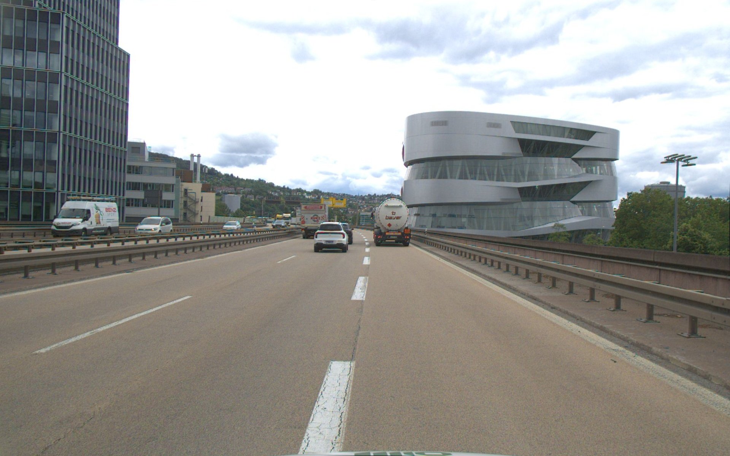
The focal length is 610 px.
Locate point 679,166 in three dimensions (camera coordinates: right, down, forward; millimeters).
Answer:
(23302, -4182, 46392)

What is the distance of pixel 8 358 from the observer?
7.01 metres

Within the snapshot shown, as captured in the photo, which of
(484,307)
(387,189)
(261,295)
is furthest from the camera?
(387,189)

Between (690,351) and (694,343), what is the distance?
54 cm

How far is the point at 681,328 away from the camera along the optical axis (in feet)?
29.6

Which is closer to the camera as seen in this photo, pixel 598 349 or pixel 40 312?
pixel 598 349

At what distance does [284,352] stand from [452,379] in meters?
2.28

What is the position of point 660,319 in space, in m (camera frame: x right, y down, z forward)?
(4.57, 1.44, 9.70)

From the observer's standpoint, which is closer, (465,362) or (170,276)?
(465,362)

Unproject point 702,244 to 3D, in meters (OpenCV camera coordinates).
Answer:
(34.96, 1.98, 64.83)

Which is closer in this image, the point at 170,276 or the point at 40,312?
the point at 40,312

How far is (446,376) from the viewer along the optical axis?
6.44m

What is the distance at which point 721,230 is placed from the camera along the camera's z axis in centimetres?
6895

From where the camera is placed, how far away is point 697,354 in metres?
7.22

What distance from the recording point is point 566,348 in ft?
25.8

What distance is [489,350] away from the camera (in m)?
7.70

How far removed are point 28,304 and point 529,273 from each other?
41.6 feet

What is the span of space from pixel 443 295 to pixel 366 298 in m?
1.86

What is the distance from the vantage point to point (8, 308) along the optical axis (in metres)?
11.0

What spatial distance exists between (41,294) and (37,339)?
18.1ft

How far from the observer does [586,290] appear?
1417 cm

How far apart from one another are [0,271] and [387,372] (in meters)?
12.9

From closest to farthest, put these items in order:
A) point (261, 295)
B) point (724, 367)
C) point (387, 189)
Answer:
point (724, 367), point (261, 295), point (387, 189)
